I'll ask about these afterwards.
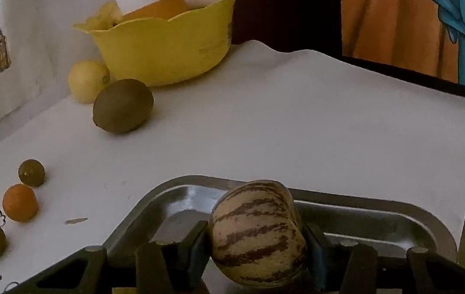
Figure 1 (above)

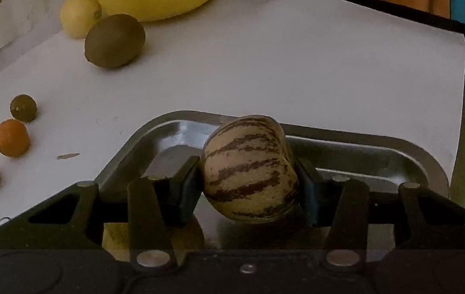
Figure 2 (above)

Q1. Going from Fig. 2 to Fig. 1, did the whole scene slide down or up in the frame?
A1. Down.

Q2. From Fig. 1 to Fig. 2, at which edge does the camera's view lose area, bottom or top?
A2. Top.

